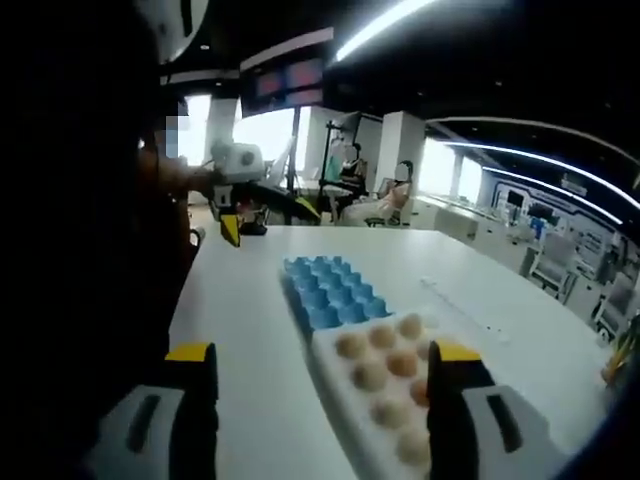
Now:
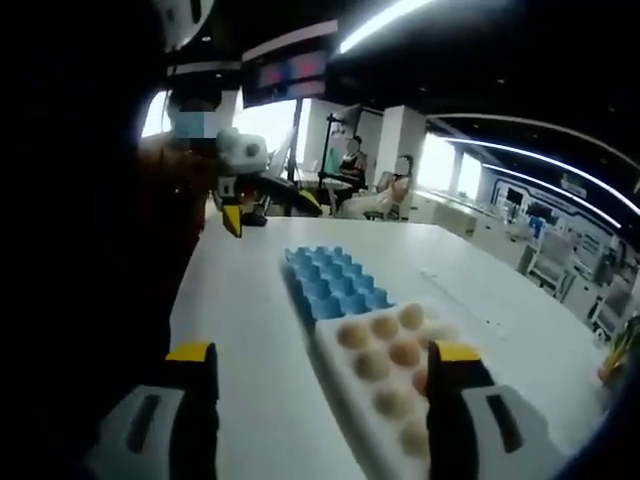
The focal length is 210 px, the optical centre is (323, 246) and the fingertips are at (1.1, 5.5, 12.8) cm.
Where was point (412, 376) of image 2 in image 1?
[409, 386]
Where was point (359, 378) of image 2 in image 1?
[356, 389]
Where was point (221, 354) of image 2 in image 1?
[221, 356]
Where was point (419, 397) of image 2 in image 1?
[416, 407]
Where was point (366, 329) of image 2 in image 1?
[364, 339]
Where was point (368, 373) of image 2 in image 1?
[365, 384]
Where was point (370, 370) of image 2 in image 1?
[367, 381]
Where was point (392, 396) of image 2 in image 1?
[389, 407]
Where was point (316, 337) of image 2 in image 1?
[313, 348]
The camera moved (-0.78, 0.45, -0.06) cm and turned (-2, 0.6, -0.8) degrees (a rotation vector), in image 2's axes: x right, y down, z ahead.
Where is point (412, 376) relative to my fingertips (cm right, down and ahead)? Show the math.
In image 1: (409, 386)
Lens distortion: too large to triangulate
Estimated depth ≈ 19.2 cm
Right of the camera ≈ 10.3 cm
Down from the camera ≈ 15.0 cm
From the fingertips = (right, down, depth) − fingertips = (10.3, 15.0, 19.2) − (1.1, 5.5, 12.8) = (9.2, 9.5, 6.4) cm
Between the fingers? no
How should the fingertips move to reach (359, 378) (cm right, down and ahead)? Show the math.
In image 1: (356, 389)
Lens distortion: too large to triangulate
Estimated depth ≈ 19.3 cm
Right of the camera ≈ 4.0 cm
Down from the camera ≈ 14.3 cm
From the fingertips = (right, down, depth) − fingertips = (4.0, 14.3, 19.3) − (1.1, 5.5, 12.8) = (2.9, 8.8, 6.5) cm
Between the fingers? no
